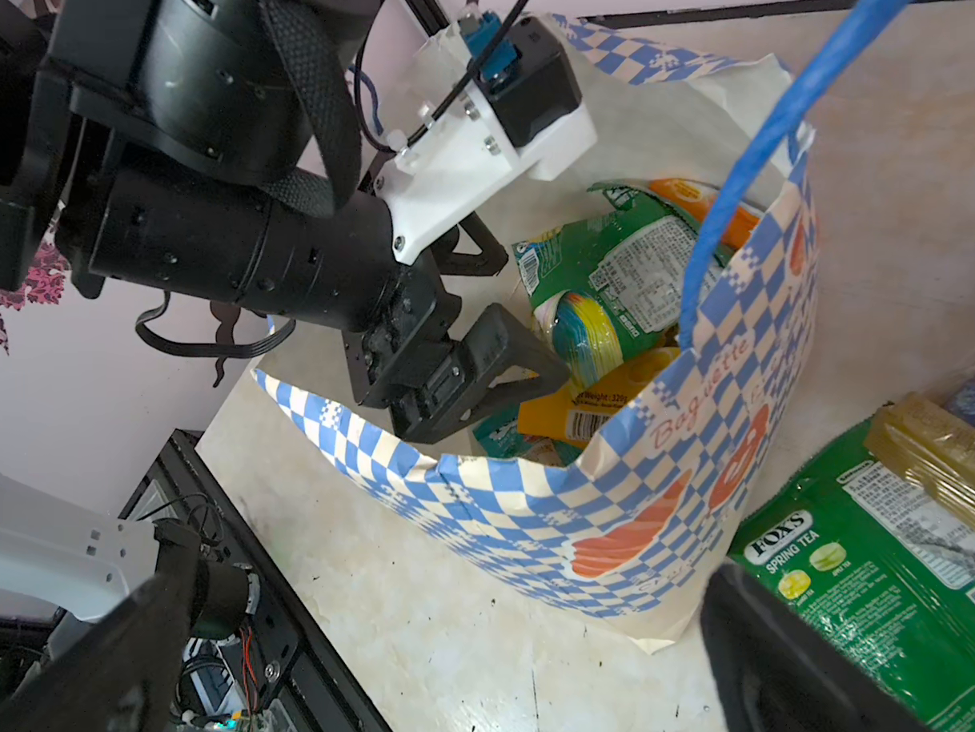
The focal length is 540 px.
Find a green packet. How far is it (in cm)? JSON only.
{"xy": [604, 267], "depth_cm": 36.8}
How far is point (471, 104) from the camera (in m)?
0.207
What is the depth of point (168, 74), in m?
0.148
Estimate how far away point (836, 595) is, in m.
0.291
